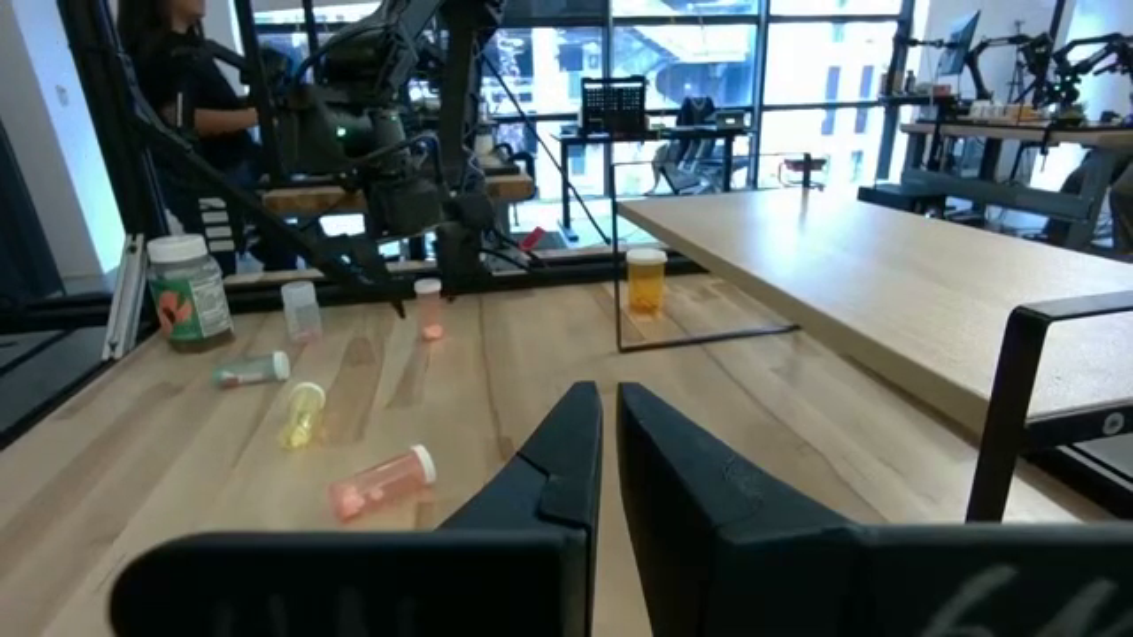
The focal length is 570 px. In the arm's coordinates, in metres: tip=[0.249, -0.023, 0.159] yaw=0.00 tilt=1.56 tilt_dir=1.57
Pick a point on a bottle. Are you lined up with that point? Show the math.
Bottle: at (402, 475)
Spot straight below the gripper: below the image
Offset right in the image ≈ -0.117 m
Offset up in the image ≈ 0.209 m
Image right, in the arm's axes = (cos(yaw), sin(yaw)) = (cos(0.00), sin(0.00)) = (1.000, 0.000)
Image up, in the arm's axes = (-sin(yaw), cos(yaw)) = (0.000, 1.000)
Move = offset right × image right + offset up × image up = -0.117 × (1.000, 0.000) + 0.209 × (0.000, 1.000) = (-0.117, 0.209) m
Goal = tip + move = (0.249, -0.023) + (-0.117, 0.209) = (0.132, 0.186) m
Distance to move = √((-0.117)² + 0.209²) = 0.240 m
Lined up (within 0.02 m)? 0.240 ≥ 0.02, so no
